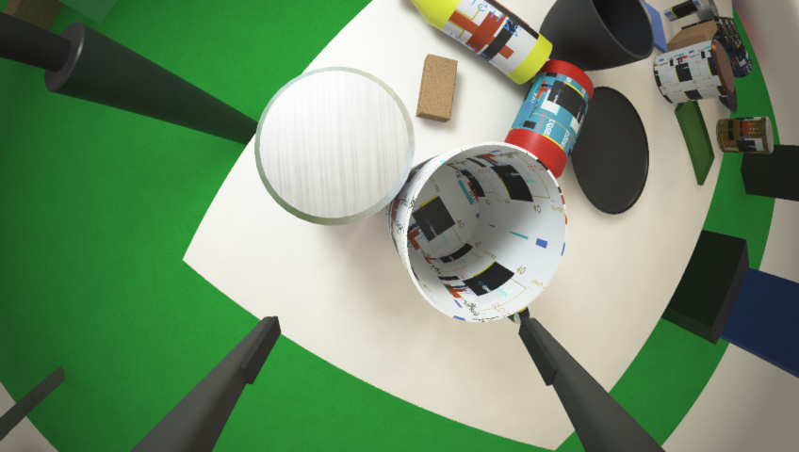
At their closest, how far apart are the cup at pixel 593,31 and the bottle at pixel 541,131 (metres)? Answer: 0.02 meters
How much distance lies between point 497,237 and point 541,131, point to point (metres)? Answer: 0.09 meters
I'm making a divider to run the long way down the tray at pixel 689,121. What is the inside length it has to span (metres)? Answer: 0.13 meters
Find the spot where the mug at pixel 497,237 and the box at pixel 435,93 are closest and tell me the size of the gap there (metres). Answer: 0.03 meters
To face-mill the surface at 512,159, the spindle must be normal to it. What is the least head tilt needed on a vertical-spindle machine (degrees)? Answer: 90 degrees
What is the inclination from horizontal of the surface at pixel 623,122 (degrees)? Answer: 1 degree
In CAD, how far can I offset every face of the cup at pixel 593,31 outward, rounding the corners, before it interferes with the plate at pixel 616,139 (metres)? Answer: 0.02 meters
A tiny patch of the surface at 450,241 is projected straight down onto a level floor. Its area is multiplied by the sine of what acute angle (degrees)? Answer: 90 degrees
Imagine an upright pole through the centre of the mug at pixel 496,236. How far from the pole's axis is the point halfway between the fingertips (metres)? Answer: 0.06 meters
